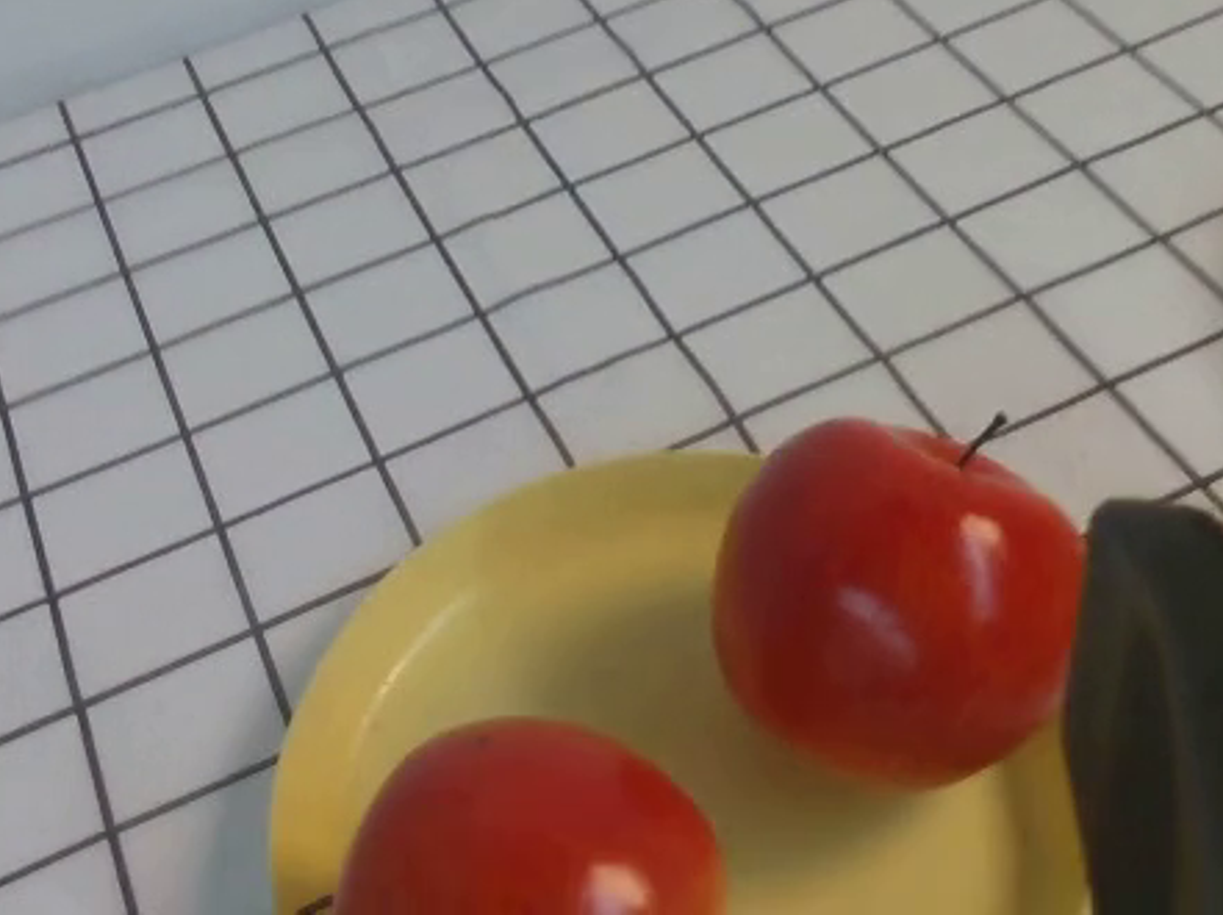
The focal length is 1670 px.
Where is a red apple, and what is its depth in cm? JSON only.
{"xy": [899, 580], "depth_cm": 33.3}
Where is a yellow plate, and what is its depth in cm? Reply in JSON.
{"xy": [561, 603], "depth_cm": 43.6}
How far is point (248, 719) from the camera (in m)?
0.429
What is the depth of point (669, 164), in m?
0.556
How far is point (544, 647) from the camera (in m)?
0.428
